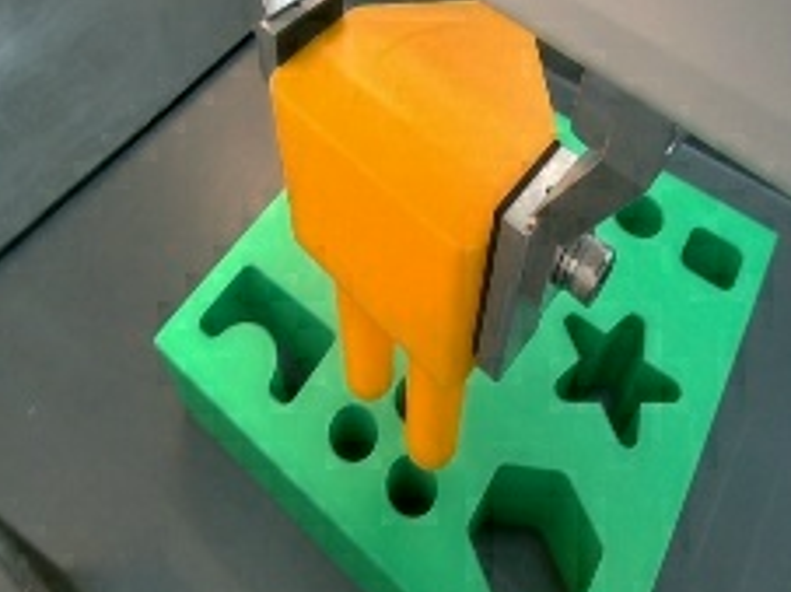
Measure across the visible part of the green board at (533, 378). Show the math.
Actual size ≈ 24.2 cm
Endpoints: (343, 570), (711, 201)
Apparent size = √((711 - 343)² + (570 - 201)²) = 521 px
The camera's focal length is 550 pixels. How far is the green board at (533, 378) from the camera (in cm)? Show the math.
Distance from the camera = focal length × actual size / apparent size = 550 × 24.2 / 521 = 25.5 cm
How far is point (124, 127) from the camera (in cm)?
39.8
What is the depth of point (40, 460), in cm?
29.6
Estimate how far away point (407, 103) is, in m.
0.125
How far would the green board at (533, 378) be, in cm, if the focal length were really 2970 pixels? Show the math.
Distance from the camera = focal length × actual size / apparent size = 2970 × 24.2 / 521 = 138.0 cm
